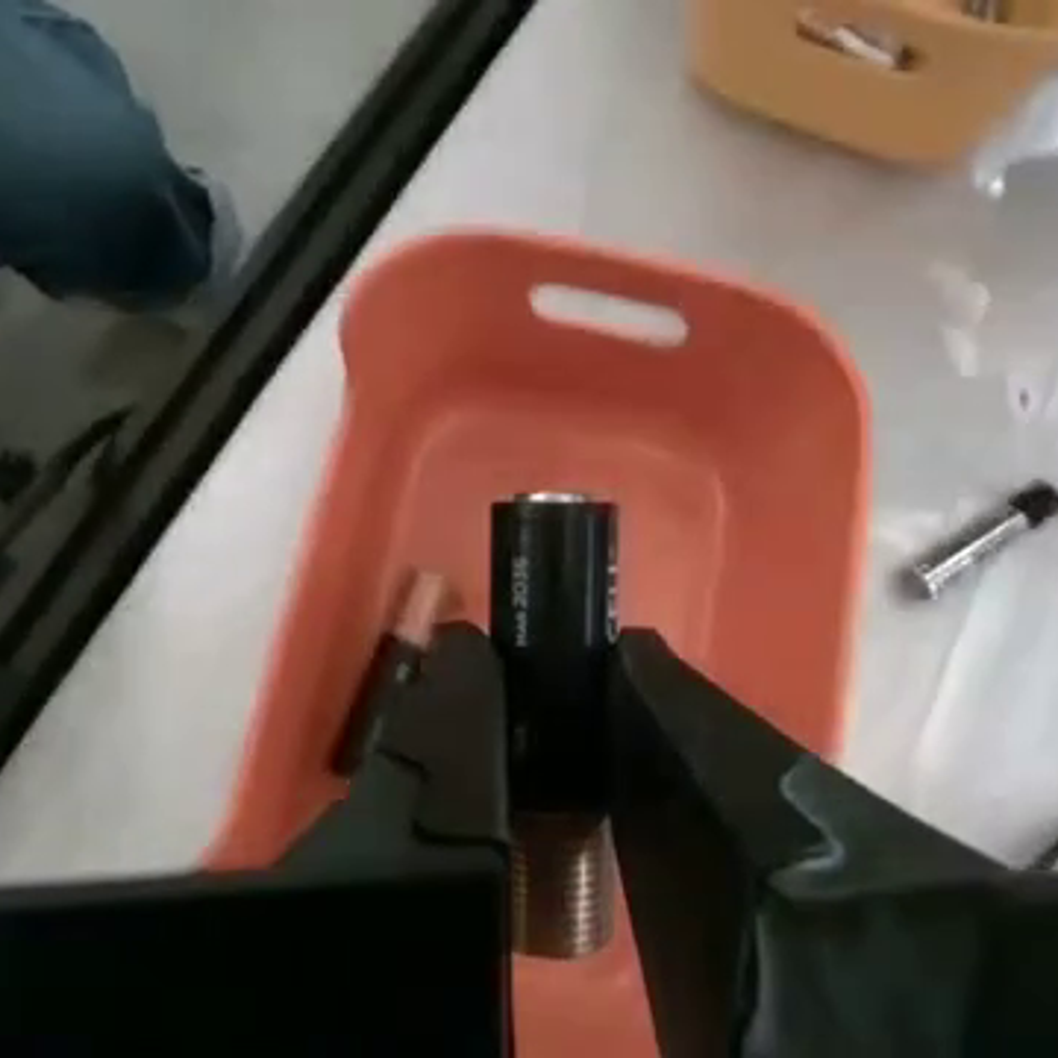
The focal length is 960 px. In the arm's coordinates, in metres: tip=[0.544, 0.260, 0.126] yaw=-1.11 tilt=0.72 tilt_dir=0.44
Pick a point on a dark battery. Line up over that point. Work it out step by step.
Dark battery: pixel (539, 601)
Going straight down, the gripper lands at: (528, 791)
Offset right in the picture ~ -0.006 m
Offset up in the picture ~ 0.006 m
Picture right, in the arm's axes = (cos(yaw), sin(yaw)) = (cos(-1.11), sin(-1.11)) = (0.445, -0.896)
Picture up, in the arm's axes = (-sin(yaw), cos(yaw)) = (0.896, 0.445)
Move = offset right * picture right + offset up * picture up = -0.006 * (0.445, -0.896) + 0.006 * (0.896, 0.445) = (0.003, 0.008) m
Goal = tip + move = (0.544, 0.260) + (0.003, 0.008) = (0.547, 0.268) m
Distance to move = sqrt(0.003**2 + 0.008**2) = 0.009 m
Lined up to begin with (within 0.02 m)? 0.009 < 0.02, so yes
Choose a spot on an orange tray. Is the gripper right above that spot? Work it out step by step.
Orange tray: pixel (786, 412)
Going straight down, the gripper lands at: (528, 791)
Offset right in the picture ~ 0.054 m
Offset up in the picture ~ 0.073 m
Picture right, in the arm's axes = (cos(yaw), sin(yaw)) = (cos(-1.11), sin(-1.11)) = (0.445, -0.896)
Picture up, in the arm's axes = (-sin(yaw), cos(yaw)) = (0.896, 0.445)
Move = offset right * picture right + offset up * picture up = 0.054 * (0.445, -0.896) + 0.073 * (0.896, 0.445) = (0.089, -0.016) m
Goal = tip + move = (0.544, 0.260) + (0.089, -0.016) = (0.633, 0.244) m
Distance to move = sqrt(0.089**2 + (-0.016)**2) = 0.090 m
Lined up (within 0.02 m)? 0.090 >= 0.02, so no
